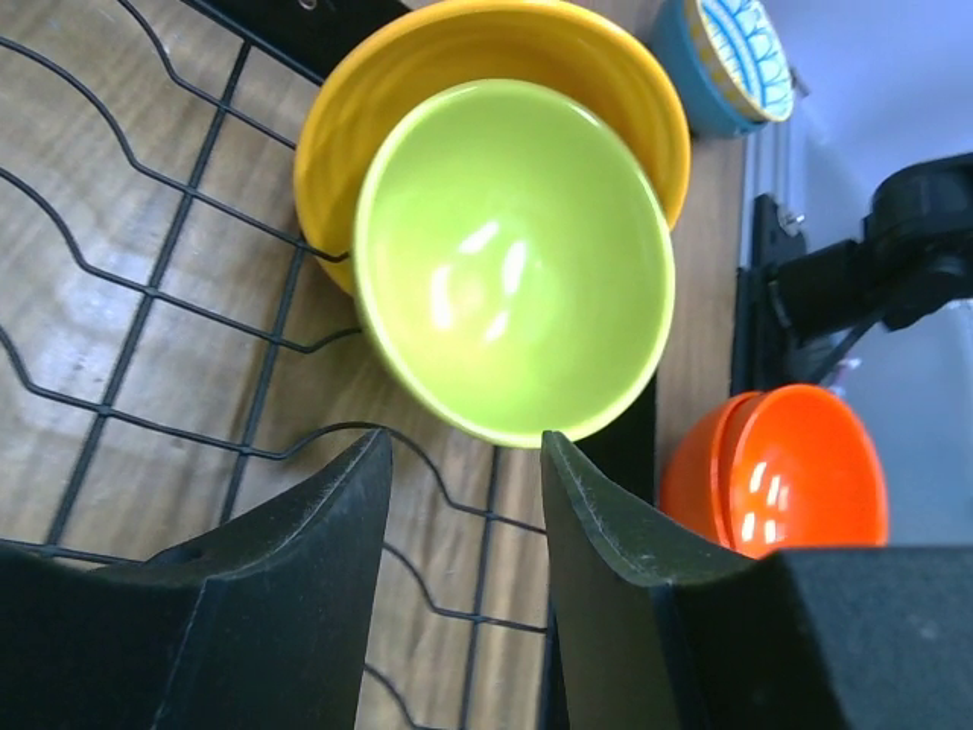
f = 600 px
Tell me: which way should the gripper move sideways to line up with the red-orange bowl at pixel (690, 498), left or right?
right

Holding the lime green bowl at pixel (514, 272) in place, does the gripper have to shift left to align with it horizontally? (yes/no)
no

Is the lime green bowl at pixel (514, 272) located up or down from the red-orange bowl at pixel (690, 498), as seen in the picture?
up

